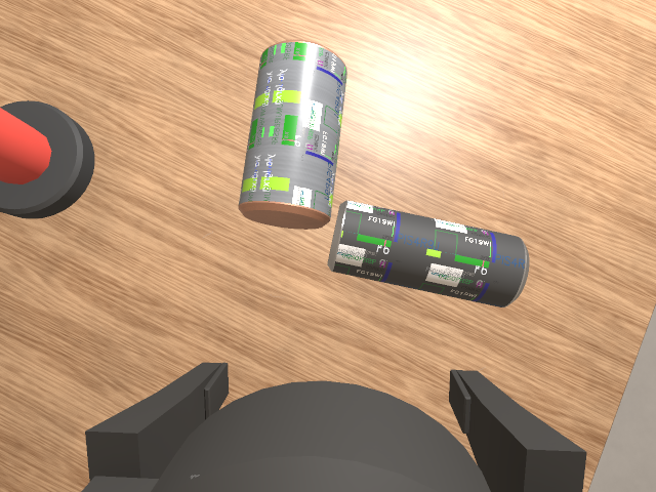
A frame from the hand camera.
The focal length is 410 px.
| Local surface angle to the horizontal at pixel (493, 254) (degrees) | 10 |
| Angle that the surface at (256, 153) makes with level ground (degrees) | 41 |
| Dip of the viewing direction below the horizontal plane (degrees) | 81 |
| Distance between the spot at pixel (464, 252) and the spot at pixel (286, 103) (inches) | 6 |
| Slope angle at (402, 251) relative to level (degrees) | 13 |
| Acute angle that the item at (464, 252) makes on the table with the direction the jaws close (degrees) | 11 |
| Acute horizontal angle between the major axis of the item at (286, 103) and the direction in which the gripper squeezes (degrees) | 85 |
